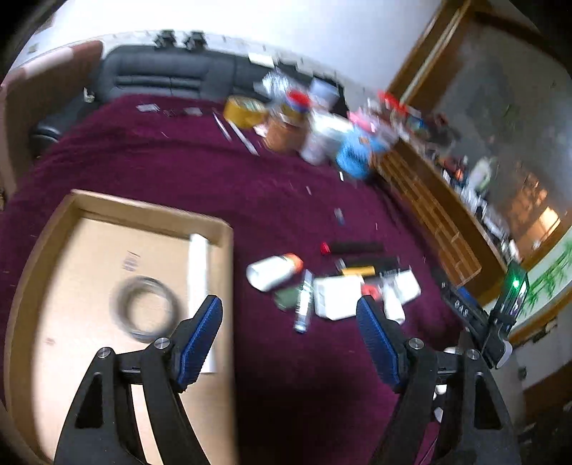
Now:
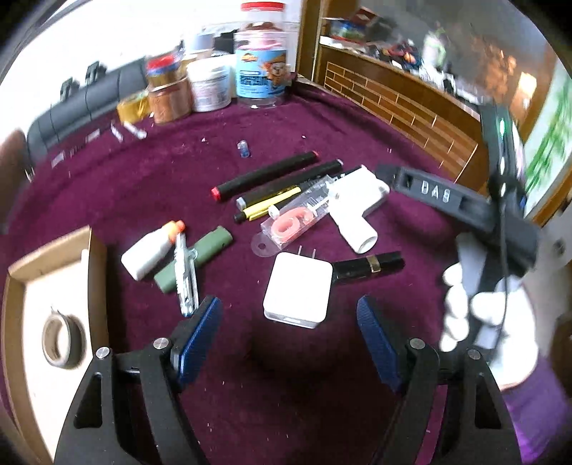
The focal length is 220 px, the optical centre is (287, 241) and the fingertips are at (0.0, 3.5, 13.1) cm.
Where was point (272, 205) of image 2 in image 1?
[360, 274]
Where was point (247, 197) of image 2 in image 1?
[345, 261]
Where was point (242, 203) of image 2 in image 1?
[342, 264]
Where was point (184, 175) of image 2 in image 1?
[294, 215]
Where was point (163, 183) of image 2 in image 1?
[278, 212]
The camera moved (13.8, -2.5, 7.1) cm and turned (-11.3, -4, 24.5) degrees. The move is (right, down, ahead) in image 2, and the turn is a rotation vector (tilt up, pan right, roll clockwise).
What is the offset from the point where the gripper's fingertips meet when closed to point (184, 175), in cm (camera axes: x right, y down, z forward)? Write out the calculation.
Same point in image 1: (294, 215)
Lens distortion: too large to triangulate
Depth by eye ~ 25.5 cm
Right of the camera ~ -13.4 cm
Down from the camera ~ -8.6 cm
From the fingertips = (right, down, depth) - fingertips = (-13.4, -8.6, 25.5) - (0.0, 3.5, 13.1) = (-13.4, -12.1, 12.4) cm
Is that point where the fingertips would close? no
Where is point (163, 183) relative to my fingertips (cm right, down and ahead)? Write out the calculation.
Same point in image 1: (278, 212)
Lens distortion: too large to triangulate
Depth by eye ~ 24.5 cm
Right of the camera ~ -15.9 cm
Down from the camera ~ -7.5 cm
From the fingertips = (right, down, depth) - fingertips = (-15.9, -7.5, 24.5) - (0.0, 3.5, 13.1) = (-15.9, -11.0, 11.4) cm
Is that point where the fingertips would close? no
